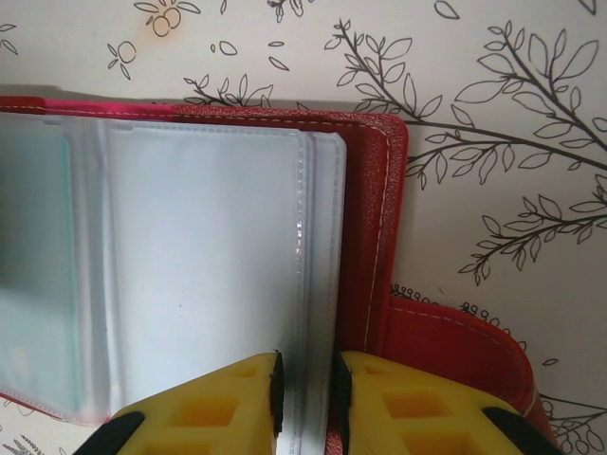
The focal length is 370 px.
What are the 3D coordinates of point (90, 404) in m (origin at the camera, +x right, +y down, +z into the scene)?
(-0.073, 0.060, 0.124)

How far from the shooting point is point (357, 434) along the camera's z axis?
6.9 centimetres

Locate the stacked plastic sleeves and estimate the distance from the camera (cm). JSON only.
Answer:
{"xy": [318, 246], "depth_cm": 8.9}

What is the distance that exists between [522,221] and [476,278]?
15mm

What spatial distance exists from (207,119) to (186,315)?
5.5cm

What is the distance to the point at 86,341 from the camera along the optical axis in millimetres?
120

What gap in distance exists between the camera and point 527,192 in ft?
0.25

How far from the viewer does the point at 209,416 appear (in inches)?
2.78

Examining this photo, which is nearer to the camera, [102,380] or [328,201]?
[328,201]

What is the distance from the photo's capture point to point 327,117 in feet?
0.28

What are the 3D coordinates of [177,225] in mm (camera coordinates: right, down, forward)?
(-35, -1, 101)

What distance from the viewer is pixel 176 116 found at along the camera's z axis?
97 millimetres

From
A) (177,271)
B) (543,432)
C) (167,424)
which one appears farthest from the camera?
(177,271)

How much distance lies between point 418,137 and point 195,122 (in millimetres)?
56

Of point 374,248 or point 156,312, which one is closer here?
point 374,248

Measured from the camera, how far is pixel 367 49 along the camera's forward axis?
8.0 cm

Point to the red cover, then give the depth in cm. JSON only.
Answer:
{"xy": [365, 237], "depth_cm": 8.7}

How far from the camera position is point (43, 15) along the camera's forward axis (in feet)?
0.35

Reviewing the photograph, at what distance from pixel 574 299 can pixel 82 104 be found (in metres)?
0.13
